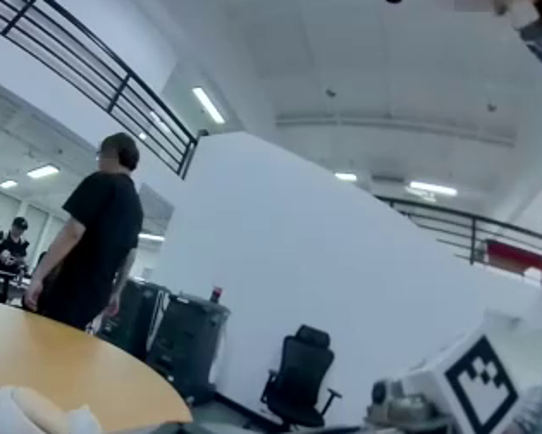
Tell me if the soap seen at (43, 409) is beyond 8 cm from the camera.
yes

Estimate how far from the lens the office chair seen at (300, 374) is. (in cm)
211.6 cm

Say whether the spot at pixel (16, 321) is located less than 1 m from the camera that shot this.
yes

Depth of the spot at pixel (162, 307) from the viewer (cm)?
222.1 cm

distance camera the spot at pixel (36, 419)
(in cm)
14.2 cm

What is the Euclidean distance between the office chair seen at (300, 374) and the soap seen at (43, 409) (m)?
2.336 m

